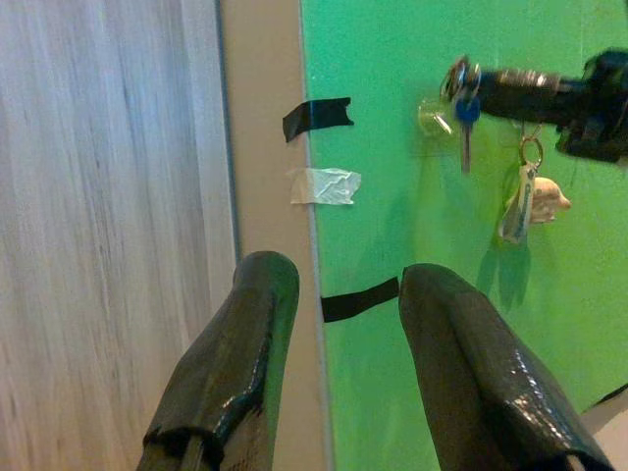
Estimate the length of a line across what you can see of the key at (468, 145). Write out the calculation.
Actual size ≈ 4.7 cm
Endpoints: (468, 99), (468, 173)
Apparent size = 173 − 99 = 74 px
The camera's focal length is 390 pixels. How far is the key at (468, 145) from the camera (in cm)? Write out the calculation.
Distance from the camera = focal length × actual size / apparent size = 390 × 4.7 / 74 = 24.8 cm
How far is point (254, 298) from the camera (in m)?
0.073
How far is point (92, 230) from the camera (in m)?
0.310
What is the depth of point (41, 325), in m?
0.303
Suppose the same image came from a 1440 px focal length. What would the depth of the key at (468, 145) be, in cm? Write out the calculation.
Distance from the camera = focal length × actual size / apparent size = 1440 × 4.7 / 74 = 91.5 cm
